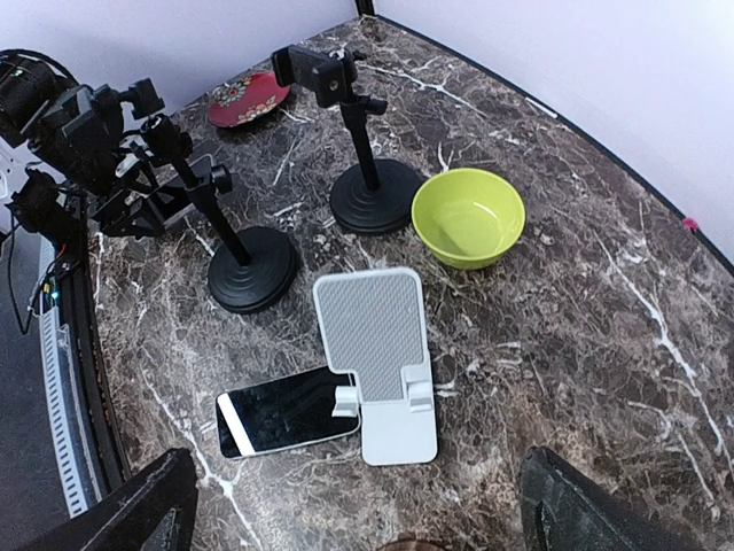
The phone at pixel (281,413) is the target. Which way does the green bowl at pixel (467,212) have to move in the image to reach it, right or left? Answer: left
Is the white folding stand at pixel (371,312) narrow enough to grasp if the fingers open to 10 cm? Answer yes or no. Answer: yes
To reach the white folding stand at pixel (371,312) in this image, which way should the phone at pixel (281,413) go vertically? Answer: up
Does moving the white folding stand at pixel (371,312) to where the phone at pixel (281,413) is mean moving it farther from the camera or closer to the camera? Answer: farther
If the robot picked up the white folding stand at pixel (371,312) and carried it over to the green bowl at pixel (467,212), would it move up or down in the image? Answer: up
